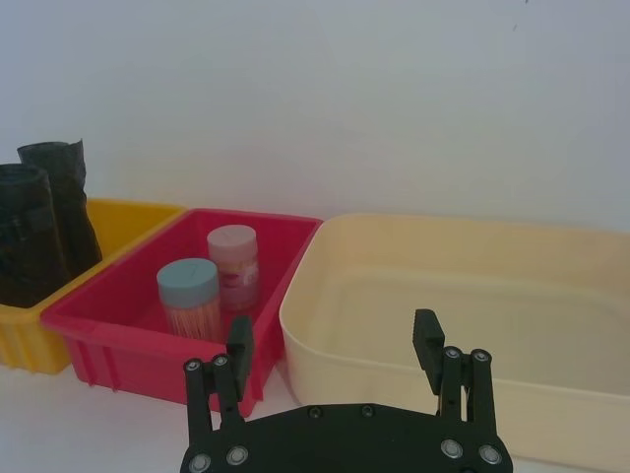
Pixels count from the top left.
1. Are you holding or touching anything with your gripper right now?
No, your gripper is open with nothing between its fingers.
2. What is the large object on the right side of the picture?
An empty cream-colored bin
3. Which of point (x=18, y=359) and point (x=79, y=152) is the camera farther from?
Point (x=79, y=152) is further.
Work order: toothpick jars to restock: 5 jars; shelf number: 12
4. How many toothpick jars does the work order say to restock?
5 jars
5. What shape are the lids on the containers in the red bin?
The lids are round.
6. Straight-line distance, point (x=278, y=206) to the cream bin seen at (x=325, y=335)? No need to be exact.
It comes to 23 cm.
